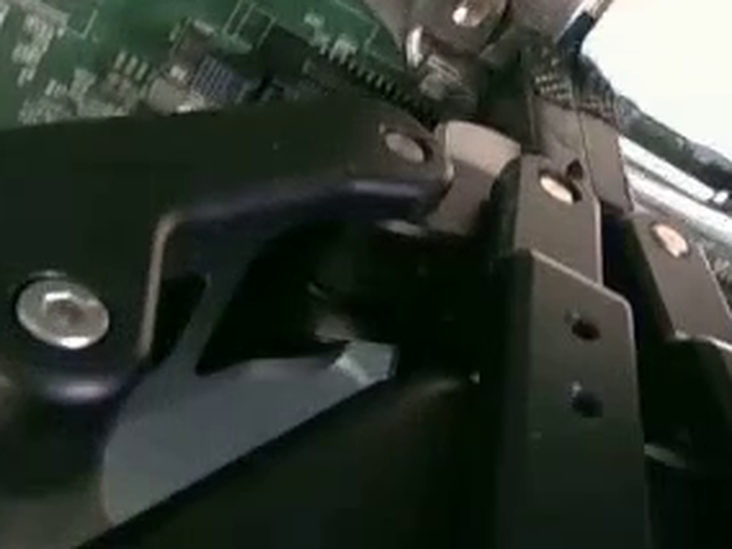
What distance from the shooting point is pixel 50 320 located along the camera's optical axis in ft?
0.24

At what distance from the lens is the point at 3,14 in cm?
15.9

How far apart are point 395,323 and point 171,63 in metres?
0.07

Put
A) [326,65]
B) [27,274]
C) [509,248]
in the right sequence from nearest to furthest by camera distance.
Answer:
[27,274]
[509,248]
[326,65]

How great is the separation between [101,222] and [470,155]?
0.05 m

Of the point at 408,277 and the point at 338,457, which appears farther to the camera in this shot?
the point at 408,277

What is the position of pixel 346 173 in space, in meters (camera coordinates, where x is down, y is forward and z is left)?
(-0.010, 0.102, 0.002)

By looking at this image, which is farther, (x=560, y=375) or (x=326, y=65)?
(x=326, y=65)

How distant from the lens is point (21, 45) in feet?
0.53

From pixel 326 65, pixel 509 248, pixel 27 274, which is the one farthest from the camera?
pixel 326 65

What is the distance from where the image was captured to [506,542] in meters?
0.07

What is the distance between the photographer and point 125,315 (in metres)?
0.08

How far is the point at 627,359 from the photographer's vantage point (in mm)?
91

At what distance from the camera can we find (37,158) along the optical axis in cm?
8.5

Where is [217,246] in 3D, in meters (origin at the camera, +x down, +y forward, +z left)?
(-0.003, 0.093, 0.013)

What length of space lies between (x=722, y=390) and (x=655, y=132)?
0.229ft

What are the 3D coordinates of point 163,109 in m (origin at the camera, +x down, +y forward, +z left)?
(-0.026, 0.165, 0.032)

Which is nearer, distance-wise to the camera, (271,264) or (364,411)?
(364,411)

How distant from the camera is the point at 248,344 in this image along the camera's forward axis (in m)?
0.11

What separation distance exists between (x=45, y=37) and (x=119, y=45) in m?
0.01

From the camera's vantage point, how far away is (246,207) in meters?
0.09

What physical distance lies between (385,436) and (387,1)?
86mm

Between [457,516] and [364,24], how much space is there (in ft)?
0.31
